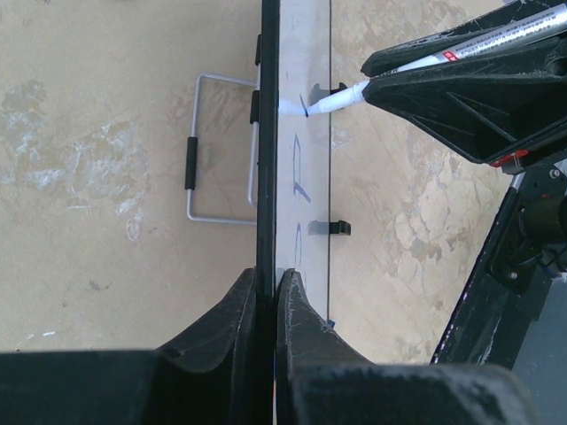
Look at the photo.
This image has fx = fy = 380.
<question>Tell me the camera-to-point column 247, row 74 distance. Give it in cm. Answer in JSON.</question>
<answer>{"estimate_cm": 41.5}</answer>
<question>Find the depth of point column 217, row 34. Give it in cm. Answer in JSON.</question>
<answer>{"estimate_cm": 40.9}</answer>
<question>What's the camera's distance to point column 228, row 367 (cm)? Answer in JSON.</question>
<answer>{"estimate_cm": 6.3}</answer>
